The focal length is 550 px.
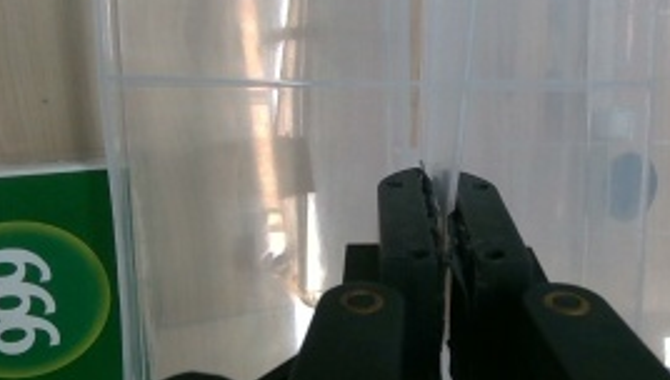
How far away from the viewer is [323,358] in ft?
0.202

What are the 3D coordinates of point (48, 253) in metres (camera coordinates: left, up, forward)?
(0.094, -0.021, 0.190)

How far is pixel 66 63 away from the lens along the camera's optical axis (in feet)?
0.841

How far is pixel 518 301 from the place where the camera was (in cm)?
7.4

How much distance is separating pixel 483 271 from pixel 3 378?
182 mm

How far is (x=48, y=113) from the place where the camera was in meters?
0.258

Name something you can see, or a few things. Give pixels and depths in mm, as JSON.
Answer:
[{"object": "green card", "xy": [1, 298], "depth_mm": 188}]

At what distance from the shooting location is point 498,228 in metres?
0.086

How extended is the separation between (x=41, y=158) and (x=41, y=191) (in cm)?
8.3

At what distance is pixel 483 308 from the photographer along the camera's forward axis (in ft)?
0.252

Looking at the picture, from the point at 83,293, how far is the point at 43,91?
0.362 ft

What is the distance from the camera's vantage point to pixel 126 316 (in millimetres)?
203

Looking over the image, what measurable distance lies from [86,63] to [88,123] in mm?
27

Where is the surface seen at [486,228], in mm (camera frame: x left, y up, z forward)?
(-25, -6, 86)

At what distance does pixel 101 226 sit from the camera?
193 mm
